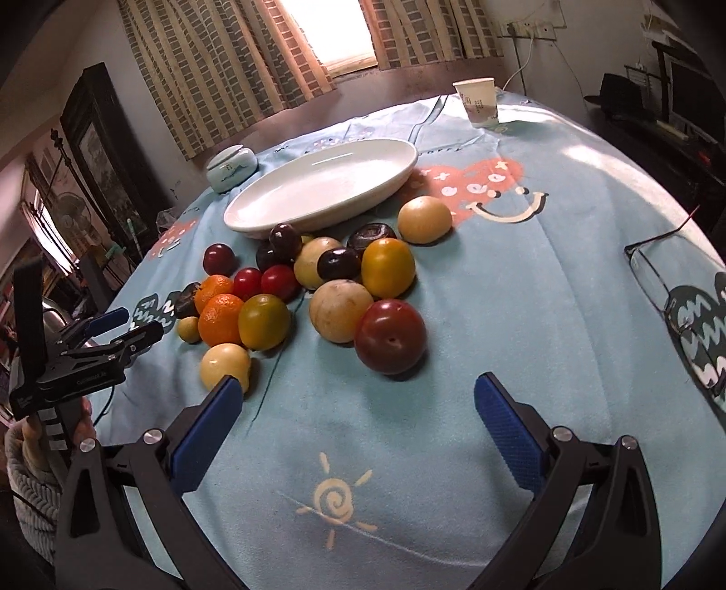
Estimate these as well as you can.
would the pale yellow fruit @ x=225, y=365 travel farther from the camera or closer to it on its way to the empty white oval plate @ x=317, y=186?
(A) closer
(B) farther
B
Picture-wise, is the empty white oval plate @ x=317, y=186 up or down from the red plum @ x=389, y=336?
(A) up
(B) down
A
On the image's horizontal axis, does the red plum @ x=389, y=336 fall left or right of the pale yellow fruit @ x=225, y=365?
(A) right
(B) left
A
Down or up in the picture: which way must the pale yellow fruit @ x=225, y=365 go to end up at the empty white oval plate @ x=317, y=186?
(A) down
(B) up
B
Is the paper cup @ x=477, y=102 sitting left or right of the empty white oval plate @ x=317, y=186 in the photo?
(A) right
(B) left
A
